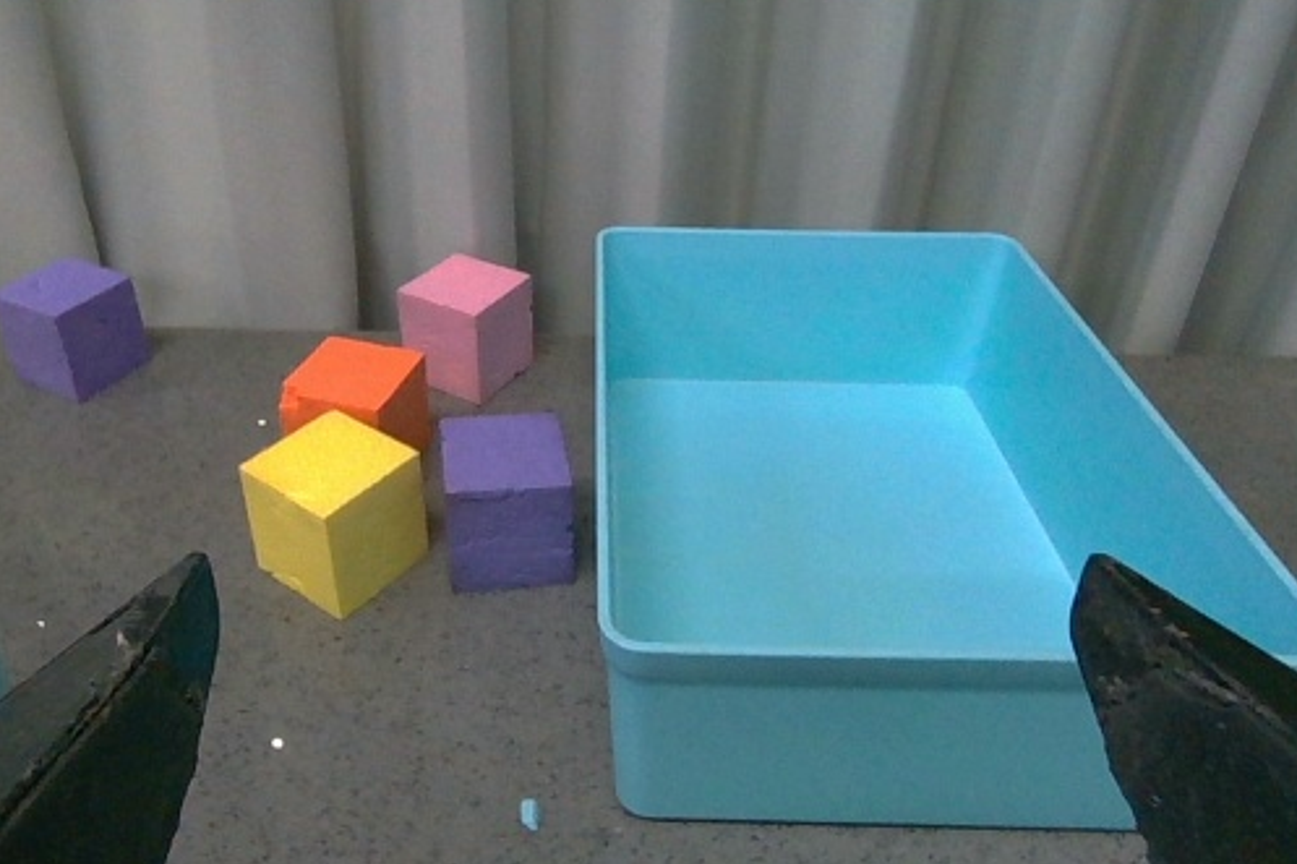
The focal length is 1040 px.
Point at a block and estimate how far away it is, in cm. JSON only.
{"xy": [337, 512], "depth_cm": 44.8}
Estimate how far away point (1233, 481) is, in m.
0.574
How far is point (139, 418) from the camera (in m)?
0.620
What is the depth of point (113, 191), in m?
0.686
